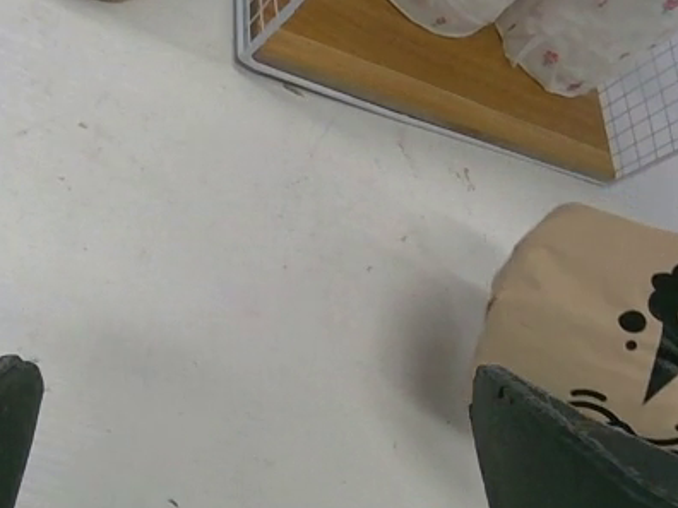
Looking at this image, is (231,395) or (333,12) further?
(333,12)

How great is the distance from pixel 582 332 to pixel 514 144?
21.6 cm

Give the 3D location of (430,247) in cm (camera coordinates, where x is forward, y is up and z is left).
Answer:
(42.6, 0.3, -5.1)

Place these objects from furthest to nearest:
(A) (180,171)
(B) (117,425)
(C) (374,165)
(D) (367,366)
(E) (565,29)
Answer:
(E) (565,29), (C) (374,165), (D) (367,366), (A) (180,171), (B) (117,425)

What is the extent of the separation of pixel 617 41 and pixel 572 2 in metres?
0.040

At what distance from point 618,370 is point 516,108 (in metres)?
0.247

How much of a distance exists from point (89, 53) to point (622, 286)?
0.252 metres

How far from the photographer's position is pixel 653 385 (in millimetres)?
288

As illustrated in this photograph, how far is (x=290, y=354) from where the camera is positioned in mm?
346

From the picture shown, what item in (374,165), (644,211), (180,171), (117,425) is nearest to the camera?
(117,425)

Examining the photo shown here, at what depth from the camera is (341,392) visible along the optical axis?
0.355m

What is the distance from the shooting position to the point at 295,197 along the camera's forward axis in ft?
1.247

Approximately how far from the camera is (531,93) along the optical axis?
1.688 feet

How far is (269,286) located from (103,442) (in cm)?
10.9

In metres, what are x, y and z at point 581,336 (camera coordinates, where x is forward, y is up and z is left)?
(0.301, -0.033, -0.095)

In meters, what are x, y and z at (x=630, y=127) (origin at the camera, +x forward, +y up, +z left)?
(0.595, 0.097, -0.223)

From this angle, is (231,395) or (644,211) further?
(644,211)

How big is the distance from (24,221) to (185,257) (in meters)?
0.071

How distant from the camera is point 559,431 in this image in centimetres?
10.6

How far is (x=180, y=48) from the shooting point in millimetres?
368

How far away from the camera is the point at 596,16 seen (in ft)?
1.549

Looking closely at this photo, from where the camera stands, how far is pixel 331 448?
34.1 centimetres
